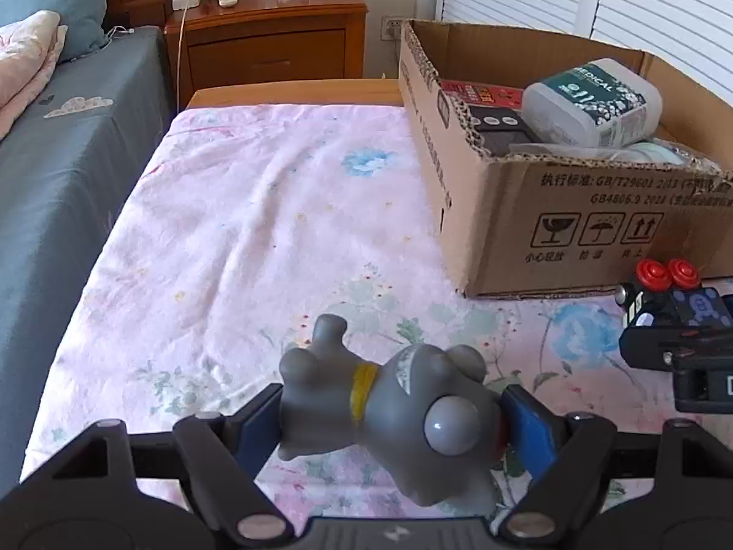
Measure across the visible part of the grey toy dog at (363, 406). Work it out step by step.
Real size ≈ 6.4 cm
Endpoints: (284, 388), (499, 438)
Size in pixels = √((499 − 284)² + (438 − 388)²) = 221 px
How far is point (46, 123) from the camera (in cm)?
53.4
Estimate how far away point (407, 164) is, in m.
0.296
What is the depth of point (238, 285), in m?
0.213
